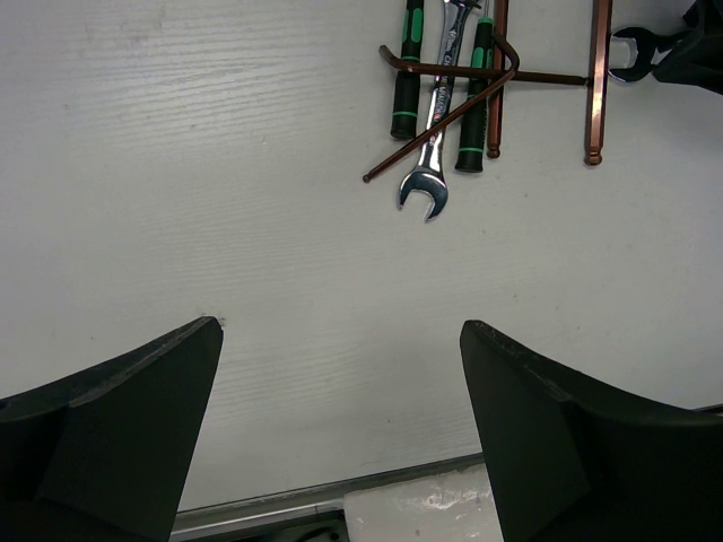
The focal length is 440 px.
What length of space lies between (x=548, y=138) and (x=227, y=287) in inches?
9.60

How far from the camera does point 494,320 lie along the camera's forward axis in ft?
1.061

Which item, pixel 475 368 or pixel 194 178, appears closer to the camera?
pixel 475 368

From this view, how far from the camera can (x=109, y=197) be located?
0.915ft

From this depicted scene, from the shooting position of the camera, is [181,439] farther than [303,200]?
No

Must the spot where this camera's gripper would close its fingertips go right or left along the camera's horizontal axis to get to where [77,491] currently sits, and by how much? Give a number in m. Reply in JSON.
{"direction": "left", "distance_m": 0.043}

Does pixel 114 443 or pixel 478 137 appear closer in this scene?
pixel 114 443

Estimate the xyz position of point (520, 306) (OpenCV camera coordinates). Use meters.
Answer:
(0.120, 0.021, 0.324)

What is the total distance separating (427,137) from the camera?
11.41 inches

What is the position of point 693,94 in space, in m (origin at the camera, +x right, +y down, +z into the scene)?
(0.240, -0.131, 0.312)

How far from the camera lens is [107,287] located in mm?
288

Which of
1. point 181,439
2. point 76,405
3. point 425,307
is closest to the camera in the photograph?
point 76,405

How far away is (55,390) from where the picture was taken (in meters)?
0.085

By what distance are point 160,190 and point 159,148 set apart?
0.026m

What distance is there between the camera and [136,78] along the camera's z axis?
0.269 m

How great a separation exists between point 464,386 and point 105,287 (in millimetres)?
261

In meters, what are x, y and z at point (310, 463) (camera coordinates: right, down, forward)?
(-0.035, 0.138, 0.327)

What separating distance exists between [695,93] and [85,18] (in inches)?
16.07

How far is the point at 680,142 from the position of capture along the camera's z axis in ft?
1.042

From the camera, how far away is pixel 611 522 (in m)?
0.068

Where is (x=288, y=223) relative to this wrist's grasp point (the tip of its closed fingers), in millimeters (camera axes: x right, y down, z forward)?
(-40, -54, 145)

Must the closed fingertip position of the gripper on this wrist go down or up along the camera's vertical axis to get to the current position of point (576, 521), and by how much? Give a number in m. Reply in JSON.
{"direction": "down", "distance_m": 0.025}

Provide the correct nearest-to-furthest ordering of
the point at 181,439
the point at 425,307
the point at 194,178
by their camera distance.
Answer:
the point at 181,439 < the point at 194,178 < the point at 425,307

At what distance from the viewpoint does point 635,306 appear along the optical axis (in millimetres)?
335

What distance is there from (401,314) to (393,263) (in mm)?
37

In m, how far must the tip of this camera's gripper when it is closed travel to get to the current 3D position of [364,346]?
0.169

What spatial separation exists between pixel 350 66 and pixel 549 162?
0.152m
